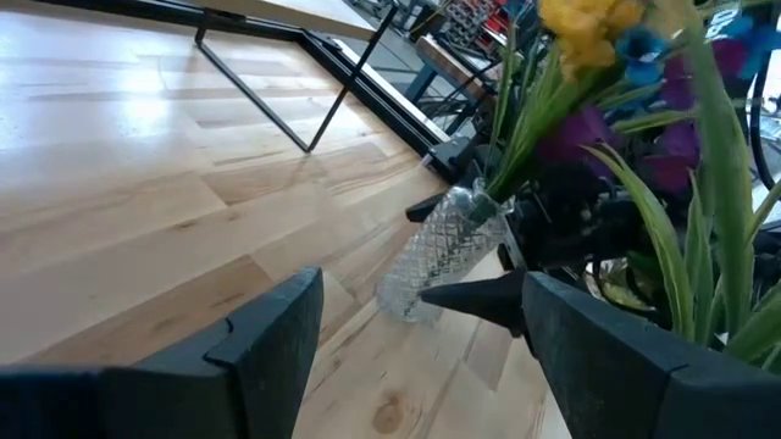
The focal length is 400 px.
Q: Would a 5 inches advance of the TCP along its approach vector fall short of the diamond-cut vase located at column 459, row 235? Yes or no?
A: yes
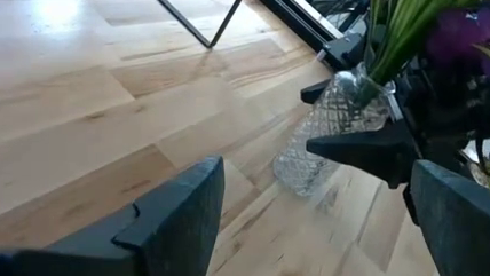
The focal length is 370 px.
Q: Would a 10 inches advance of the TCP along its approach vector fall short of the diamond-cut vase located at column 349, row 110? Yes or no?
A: no
